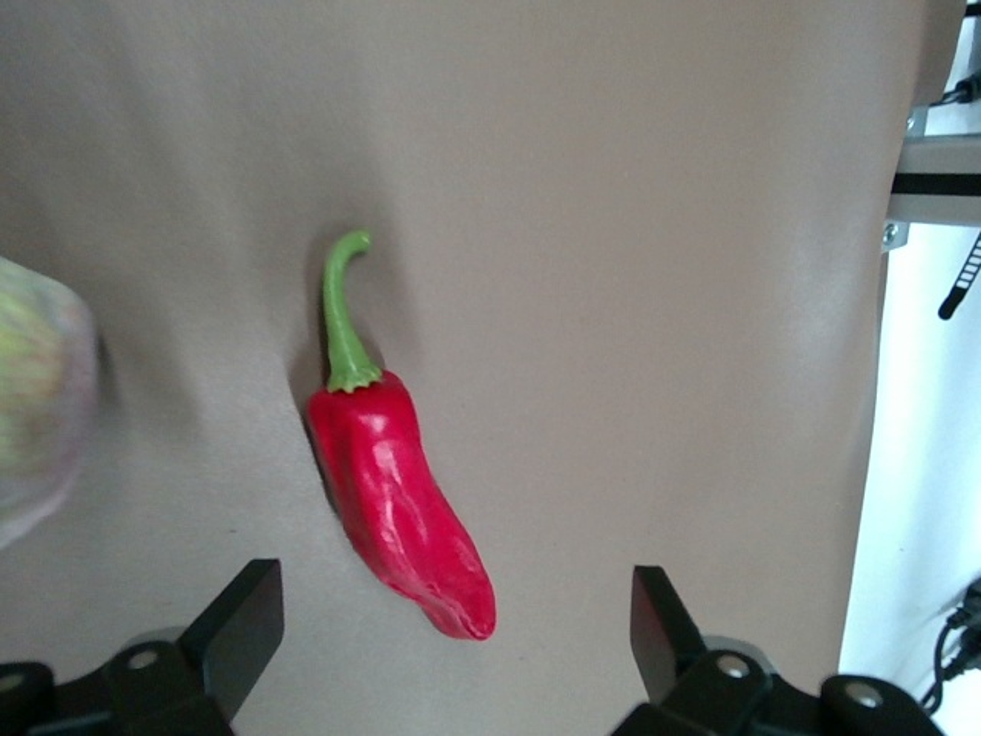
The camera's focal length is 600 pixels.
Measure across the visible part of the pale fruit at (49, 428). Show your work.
True size ≈ 5.1 cm
Edge pixels: (49, 278), (49, 514)
Size in pixels = 514 − 278 = 236 px
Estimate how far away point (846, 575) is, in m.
0.431
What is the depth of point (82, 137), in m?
0.152
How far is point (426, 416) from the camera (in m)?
0.224
